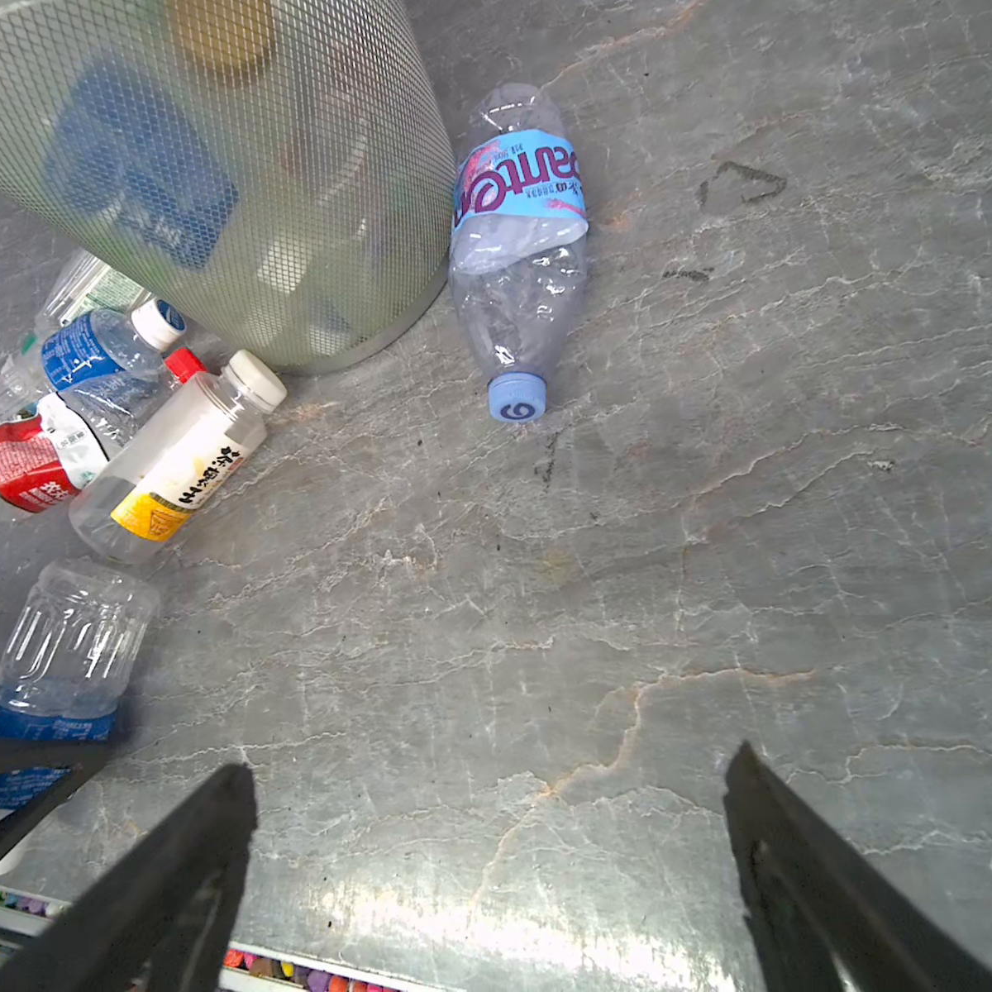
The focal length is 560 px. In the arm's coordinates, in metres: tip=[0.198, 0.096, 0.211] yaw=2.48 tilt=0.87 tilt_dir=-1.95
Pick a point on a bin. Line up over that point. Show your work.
Bin: at (289, 172)
Going straight down, the gripper lands at: (613, 729)
Gap right in the image ≈ -0.115 m
Gap up in the image ≈ 0.230 m
Image right, in the arm's axes = (cos(yaw), sin(yaw)) = (cos(2.48), sin(2.48)) = (-0.789, 0.614)
Image up, in the arm's axes = (-sin(yaw), cos(yaw)) = (-0.614, -0.789)
Move = gap right × image right + gap up × image up = -0.115 × (-0.789, 0.614) + 0.230 × (-0.614, -0.789) = (-0.050, -0.252) m
Goal = tip + move = (0.198, 0.096) + (-0.050, -0.252) = (0.148, -0.156) m
Length of the move = √((-0.050)² + (-0.252)²) = 0.257 m
Lined up before moving (within 0.02 m)? 0.257 ≥ 0.02, so no
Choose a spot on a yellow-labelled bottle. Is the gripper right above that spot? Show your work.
Yellow-labelled bottle: at (178, 464)
Going straight down, the gripper lands at: (613, 729)
Gap right in the image ≈ -0.257 m
Gap up in the image ≈ 0.146 m
Image right, in the arm's axes = (cos(yaw), sin(yaw)) = (cos(2.48), sin(2.48)) = (-0.789, 0.614)
Image up, in the arm's axes = (-sin(yaw), cos(yaw)) = (-0.614, -0.789)
Move = gap right × image right + gap up × image up = -0.257 × (-0.789, 0.614) + 0.146 × (-0.614, -0.789) = (0.113, -0.273) m
Goal = tip + move = (0.198, 0.096) + (0.113, -0.273) = (0.311, -0.177) m
Length of the move = √(0.113² + (-0.273)²) = 0.295 m
Lined up (within 0.02 m)? 0.295 ≥ 0.02, so no
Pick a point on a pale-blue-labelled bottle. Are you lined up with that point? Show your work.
Pale-blue-labelled bottle: at (517, 257)
Going straight down, the gripper lands at: (613, 729)
Gap right in the image ≈ -0.030 m
Gap up in the image ≈ 0.239 m
Image right, in the arm's axes = (cos(yaw), sin(yaw)) = (cos(2.48), sin(2.48)) = (-0.789, 0.614)
Image up, in the arm's axes = (-sin(yaw), cos(yaw)) = (-0.614, -0.789)
Move = gap right × image right + gap up × image up = -0.030 × (-0.789, 0.614) + 0.239 × (-0.614, -0.789) = (-0.123, -0.207) m
Goal = tip + move = (0.198, 0.096) + (-0.123, -0.207) = (0.075, -0.111) m
Length of the move = √((-0.123)² + (-0.207)²) = 0.241 m
Lined up (within 0.02 m)? 0.241 ≥ 0.02, so no
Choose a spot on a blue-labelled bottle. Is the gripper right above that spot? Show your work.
Blue-labelled bottle: at (91, 352)
Going straight down, the gripper lands at: (613, 729)
Gap right in the image ≈ -0.342 m
Gap up in the image ≈ 0.233 m
Image right, in the arm's axes = (cos(yaw), sin(yaw)) = (cos(2.48), sin(2.48)) = (-0.789, 0.614)
Image up, in the arm's axes = (-sin(yaw), cos(yaw)) = (-0.614, -0.789)
Move = gap right × image right + gap up × image up = -0.342 × (-0.789, 0.614) + 0.233 × (-0.614, -0.789) = (0.127, -0.394) m
Goal = tip + move = (0.198, 0.096) + (0.127, -0.394) = (0.325, -0.298) m
Length of the move = √(0.127² + (-0.394)²) = 0.414 m
Lined up (within 0.02 m)? 0.414 ≥ 0.02, so no
